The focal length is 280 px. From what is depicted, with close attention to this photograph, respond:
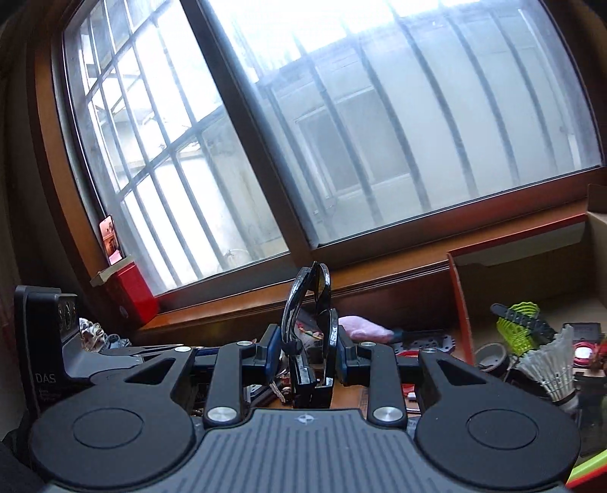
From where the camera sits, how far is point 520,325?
0.241 m

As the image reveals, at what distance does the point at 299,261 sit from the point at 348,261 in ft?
0.327

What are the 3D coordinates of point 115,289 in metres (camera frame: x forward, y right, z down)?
(0.746, -0.606, 0.082)

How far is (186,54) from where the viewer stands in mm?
578

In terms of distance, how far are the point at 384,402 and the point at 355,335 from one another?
1.096 feet

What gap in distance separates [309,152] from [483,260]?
44.3cm

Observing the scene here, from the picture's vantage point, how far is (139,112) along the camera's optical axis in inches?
27.67

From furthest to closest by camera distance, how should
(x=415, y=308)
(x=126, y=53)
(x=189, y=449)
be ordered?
(x=126, y=53)
(x=415, y=308)
(x=189, y=449)

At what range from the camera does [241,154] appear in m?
0.668

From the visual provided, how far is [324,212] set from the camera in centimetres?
63.8

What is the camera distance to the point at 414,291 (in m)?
0.401

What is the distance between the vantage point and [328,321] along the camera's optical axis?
0.442ft

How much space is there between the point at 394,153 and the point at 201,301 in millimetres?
639

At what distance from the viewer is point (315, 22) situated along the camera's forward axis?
45.7cm

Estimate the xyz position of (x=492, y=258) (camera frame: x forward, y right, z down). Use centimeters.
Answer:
(32.6, 25.2, -0.7)

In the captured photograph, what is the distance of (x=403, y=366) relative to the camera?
86 mm

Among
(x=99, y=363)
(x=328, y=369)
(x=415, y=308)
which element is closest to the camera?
(x=328, y=369)

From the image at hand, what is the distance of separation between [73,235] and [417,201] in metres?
1.017

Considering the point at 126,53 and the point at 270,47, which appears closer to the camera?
the point at 270,47

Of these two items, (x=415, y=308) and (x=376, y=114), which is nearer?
(x=415, y=308)

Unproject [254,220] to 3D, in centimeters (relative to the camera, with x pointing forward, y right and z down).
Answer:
(73.5, -13.8, -11.5)

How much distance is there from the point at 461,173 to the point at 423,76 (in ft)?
0.748
